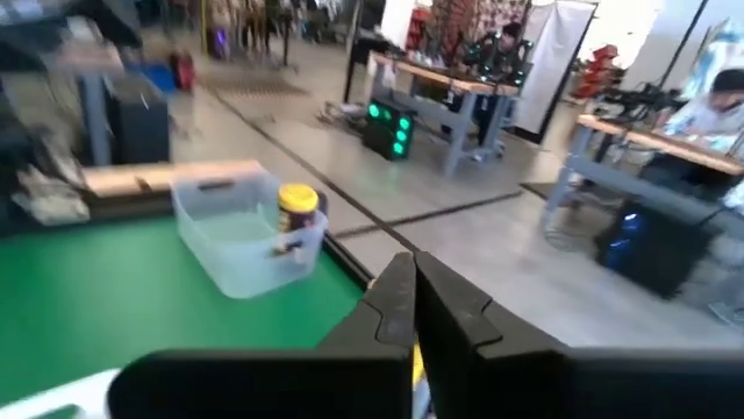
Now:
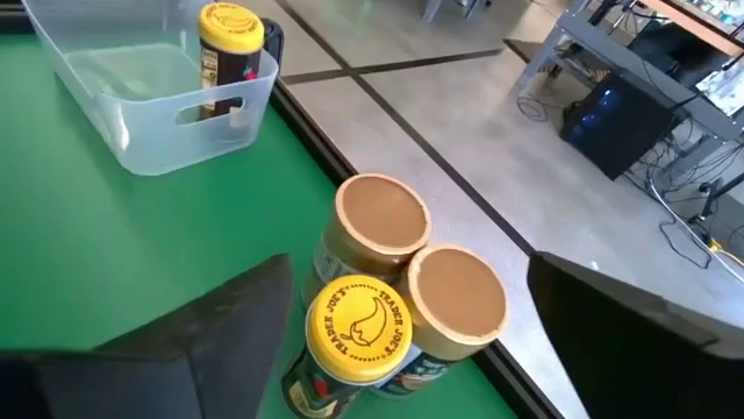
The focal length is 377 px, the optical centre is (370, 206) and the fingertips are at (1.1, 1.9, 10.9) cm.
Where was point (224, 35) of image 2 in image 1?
[293, 201]
